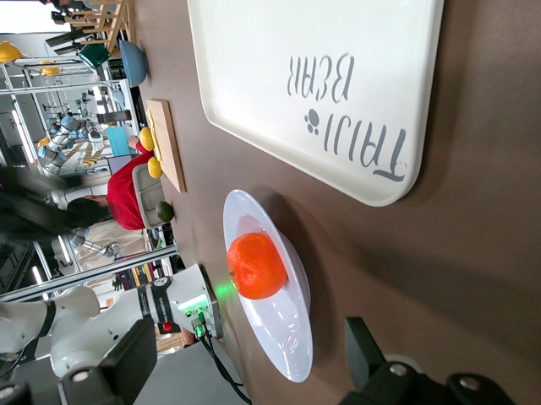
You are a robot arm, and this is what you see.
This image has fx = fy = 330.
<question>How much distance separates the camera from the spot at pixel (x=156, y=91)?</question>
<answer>Maybe 92.7 cm.</answer>
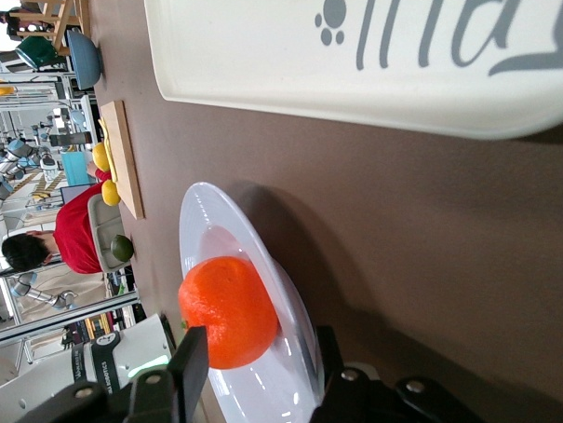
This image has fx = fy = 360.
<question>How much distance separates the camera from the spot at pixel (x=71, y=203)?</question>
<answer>Maybe 180.0 cm.</answer>
